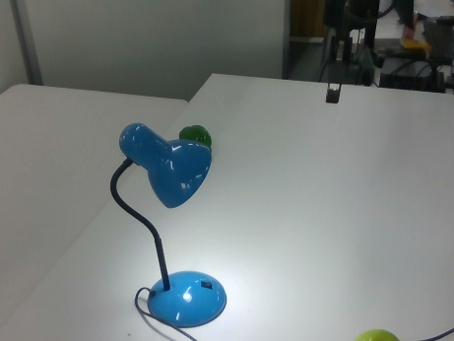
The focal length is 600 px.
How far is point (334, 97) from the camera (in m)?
1.028
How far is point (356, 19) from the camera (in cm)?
93.6
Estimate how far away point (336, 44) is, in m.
0.955
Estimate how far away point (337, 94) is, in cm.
102.4
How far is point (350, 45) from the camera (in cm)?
97.3
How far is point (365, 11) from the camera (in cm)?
93.7
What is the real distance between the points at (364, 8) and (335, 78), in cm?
11.6
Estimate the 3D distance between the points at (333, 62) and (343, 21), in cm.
6.3
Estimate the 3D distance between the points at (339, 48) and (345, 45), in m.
0.010
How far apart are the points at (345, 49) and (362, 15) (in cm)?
5.7
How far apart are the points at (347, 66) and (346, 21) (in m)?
0.080
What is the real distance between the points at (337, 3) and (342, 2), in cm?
0.8
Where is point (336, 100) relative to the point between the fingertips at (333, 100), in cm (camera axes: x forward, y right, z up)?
-1.3, 0.2, -0.3
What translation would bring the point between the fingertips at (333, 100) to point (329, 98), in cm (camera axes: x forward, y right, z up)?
-1.4, -1.0, 0.0
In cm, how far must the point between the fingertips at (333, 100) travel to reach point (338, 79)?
5.6
